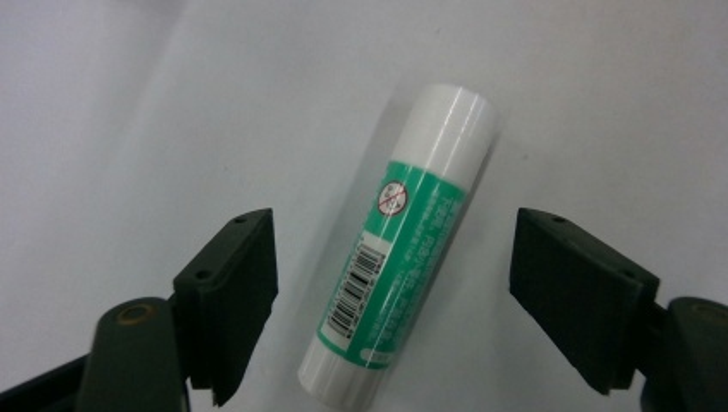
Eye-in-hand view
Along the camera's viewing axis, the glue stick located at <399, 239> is 102 mm out.
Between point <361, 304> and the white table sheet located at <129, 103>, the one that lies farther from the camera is the white table sheet located at <129, 103>.
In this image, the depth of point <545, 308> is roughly 85 mm.
